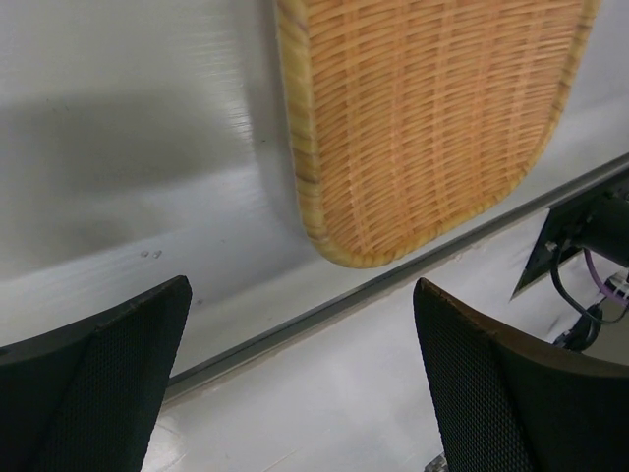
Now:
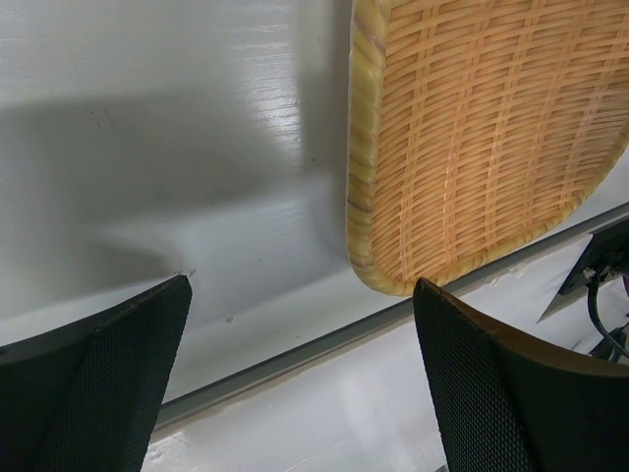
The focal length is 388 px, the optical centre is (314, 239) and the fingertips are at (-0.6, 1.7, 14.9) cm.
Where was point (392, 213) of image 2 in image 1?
[342, 187]
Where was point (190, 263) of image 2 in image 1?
[155, 241]
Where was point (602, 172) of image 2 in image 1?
[542, 144]
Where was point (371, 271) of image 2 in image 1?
[326, 243]
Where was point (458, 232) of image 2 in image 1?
[411, 206]
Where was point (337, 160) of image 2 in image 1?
[282, 138]
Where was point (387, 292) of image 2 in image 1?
[346, 264]
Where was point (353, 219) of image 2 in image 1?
[302, 192]
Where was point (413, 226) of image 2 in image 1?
[365, 201]
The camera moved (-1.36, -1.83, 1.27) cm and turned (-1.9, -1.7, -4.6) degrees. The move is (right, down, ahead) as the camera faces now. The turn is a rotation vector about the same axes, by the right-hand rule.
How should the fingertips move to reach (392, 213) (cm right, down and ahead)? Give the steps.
In image 1: (342, 187)
Lens distortion: small
Without the rotation = (342, 187) rotated by (1.9, 1.7, 4.6) degrees = (358, 177)
Parallax in y = 177 - 213 = -36 px
Pixels from centre = 177 - 239 = -62 px
Depth = (focal length * move down - pixels from centre * move ahead) / parallax = (388 * (-1.83) - (-62) * 1.27) / (-36) = (-710.04 - (-78.74)) / (-36) = -631.3 / (-36) = 17.5 cm
Right of the camera = (x - centre x) * depth / focal length = (392 - 314) * 17.5 / 388 = 3.5 cm
Down from the camera = (y - centre y) * depth / focal length = (213 - 239) * 17.5 / 388 = -1.2 cm
From the fingertips = (right, down, depth) - fingertips = (3.5, -1.2, 17.5) - (-0.6, 1.7, 14.9) = (4.1, -2.9, 2.6) cm
Between the fingers? no
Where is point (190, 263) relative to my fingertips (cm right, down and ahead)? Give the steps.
In image 1: (155, 241)
Lens distortion: small
Without the rotation = (155, 241) rotated by (1.9, 1.7, 4.6) degrees = (169, 216)
Parallax in y = 216 - 263 = -47 px
Pixels from centre = 216 - 239 = -23 px
Depth = (focal length * move down - pixels from centre * move ahead) / parallax = (388 * (-1.83) - (-23) * 1.27) / (-47) = (-710.04 - (-29.21)) / (-47) = -680.83 / (-47) = 14.5 cm
Right of the camera = (x - centre x) * depth / focal length = (190 - 314) * 14.5 / 388 = -4.6 cm
Down from the camera = (y - centre y) * depth / focal length = (263 - 239) * 14.5 / 388 = 0.9 cm
From the fingertips = (right, down, depth) - fingertips = (-4.6, 0.9, 14.5) - (-0.6, 1.7, 14.9) = (-4.0, -0.8, -0.4) cm
Between the fingers? maybe
